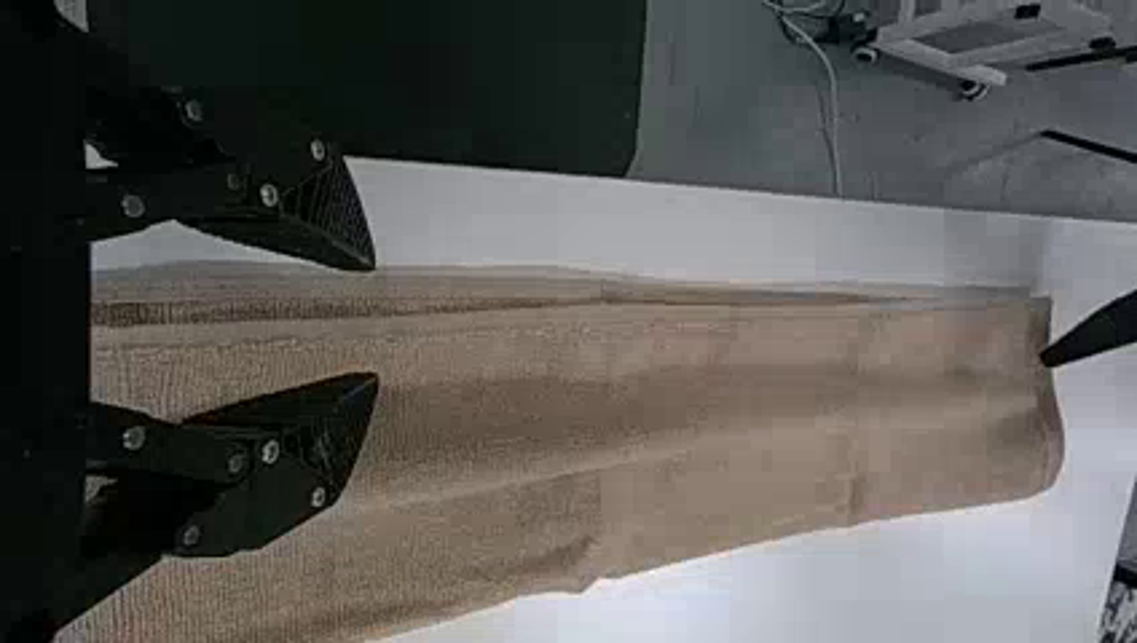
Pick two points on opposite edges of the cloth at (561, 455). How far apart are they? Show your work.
Physical span ≈ 15.6 cm
Edges: (561, 274), (561, 590)
Span in the image = 590 - 274 = 316 px
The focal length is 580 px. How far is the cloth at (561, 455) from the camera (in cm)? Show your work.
Distance from the camera = focal length * physical span / span in the image = 580 * 15.6 / 316 = 28.6 cm
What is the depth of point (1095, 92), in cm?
170.2
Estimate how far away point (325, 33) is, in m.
0.57
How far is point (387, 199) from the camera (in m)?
0.24
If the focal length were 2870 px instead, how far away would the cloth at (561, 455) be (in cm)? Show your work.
Distance from the camera = focal length * physical span / span in the image = 2870 * 15.6 / 316 = 141.7 cm
